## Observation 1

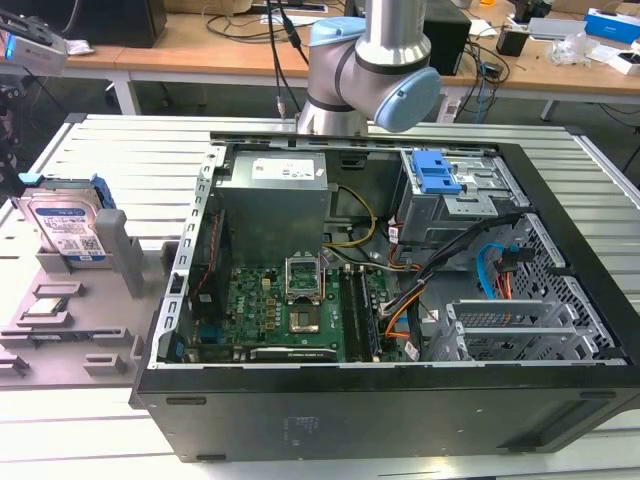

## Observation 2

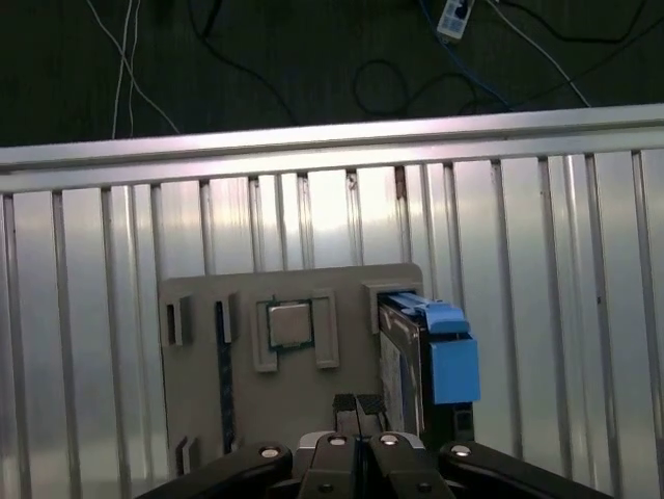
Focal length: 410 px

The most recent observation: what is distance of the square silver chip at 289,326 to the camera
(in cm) 31.6 centimeters.
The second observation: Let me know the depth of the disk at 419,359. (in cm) 18.0 centimeters.
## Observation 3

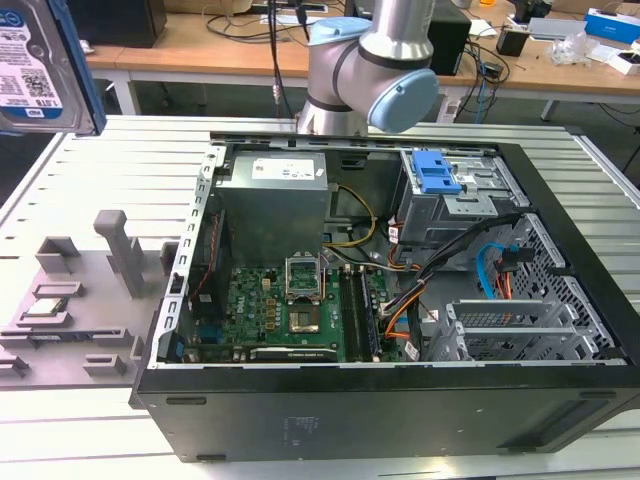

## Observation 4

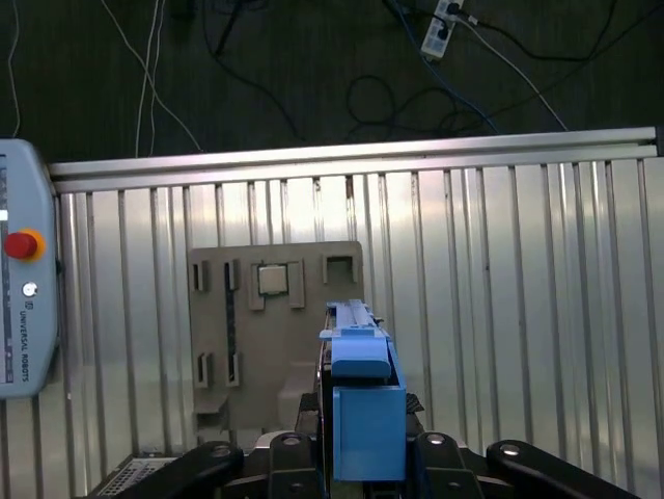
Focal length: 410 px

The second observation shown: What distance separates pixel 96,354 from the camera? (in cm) 33.0 centimeters.
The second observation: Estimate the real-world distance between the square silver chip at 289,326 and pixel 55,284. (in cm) 19.4 centimeters.
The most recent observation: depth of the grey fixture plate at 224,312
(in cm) 49.1 centimeters.
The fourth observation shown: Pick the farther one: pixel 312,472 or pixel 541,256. Pixel 541,256.
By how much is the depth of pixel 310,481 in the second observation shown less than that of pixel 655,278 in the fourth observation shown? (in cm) 41.1 centimeters.
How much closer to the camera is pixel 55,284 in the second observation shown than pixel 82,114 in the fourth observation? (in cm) 103.1 centimeters.
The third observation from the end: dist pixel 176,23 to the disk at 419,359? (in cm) 132.0 centimeters.
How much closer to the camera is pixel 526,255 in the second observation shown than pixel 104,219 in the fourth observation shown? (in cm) 16.2 centimeters.
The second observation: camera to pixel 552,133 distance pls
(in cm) 34.6 centimeters.
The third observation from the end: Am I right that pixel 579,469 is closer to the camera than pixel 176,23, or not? Yes.
